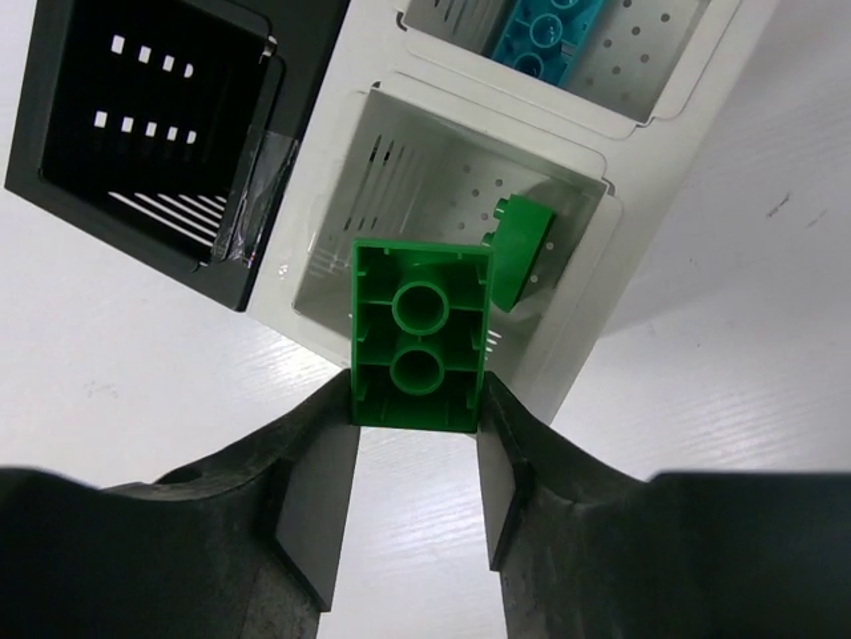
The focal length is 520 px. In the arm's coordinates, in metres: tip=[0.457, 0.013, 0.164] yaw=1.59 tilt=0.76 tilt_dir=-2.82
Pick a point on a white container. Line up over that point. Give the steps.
White container: at (415, 89)
Spot straight below the gripper: (416, 382)
Gap right in the picture ≈ -0.004 m
Gap up in the picture ≈ 0.082 m
Picture right, in the arm's axes = (cos(yaw), sin(yaw)) = (cos(1.59), sin(1.59)) = (-0.019, 1.000)
Picture up, in the arm's axes = (-sin(yaw), cos(yaw)) = (-1.000, -0.019)
Move = gap right × picture right + gap up × picture up = -0.004 × (-0.019, 1.000) + 0.082 × (-1.000, -0.019) = (-0.082, -0.006) m
Goal = tip + move = (0.457, 0.013) + (-0.082, -0.006) = (0.375, 0.007) m
Distance to move = √((-0.082)² + (-0.006)²) = 0.082 m
Lined up before the move (within 0.02 m)? 0.082 ≥ 0.02, so no
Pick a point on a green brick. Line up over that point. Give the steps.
Green brick: at (442, 286)
Spot straight below the gripper: (416, 382)
Gap right in the picture ≈ 0.012 m
Gap up in the picture ≈ 0.029 m
Picture right, in the arm's axes = (cos(yaw), sin(yaw)) = (cos(1.59), sin(1.59)) = (-0.019, 1.000)
Picture up, in the arm's axes = (-sin(yaw), cos(yaw)) = (-1.000, -0.019)
Move = gap right × picture right + gap up × picture up = 0.012 × (-0.019, 1.000) + 0.029 × (-1.000, -0.019) = (-0.029, 0.011) m
Goal = tip + move = (0.457, 0.013) + (-0.029, 0.011) = (0.428, 0.024) m
Distance to move = √((-0.029)² + 0.011²) = 0.031 m
Lined up before the move (within 0.02 m)? 0.031 ≥ 0.02, so no
